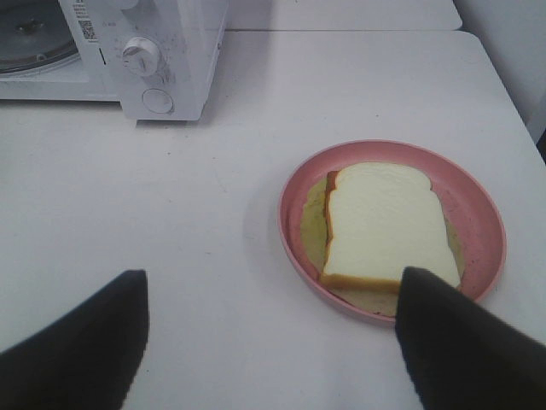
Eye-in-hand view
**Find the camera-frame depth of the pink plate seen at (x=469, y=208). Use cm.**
Approximately 42.2 centimetres.

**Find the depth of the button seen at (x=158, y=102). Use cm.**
Approximately 50.5 centimetres.

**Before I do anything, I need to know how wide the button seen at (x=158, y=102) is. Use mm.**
35 millimetres or so.

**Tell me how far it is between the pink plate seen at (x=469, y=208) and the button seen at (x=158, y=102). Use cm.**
About 36.1 centimetres.

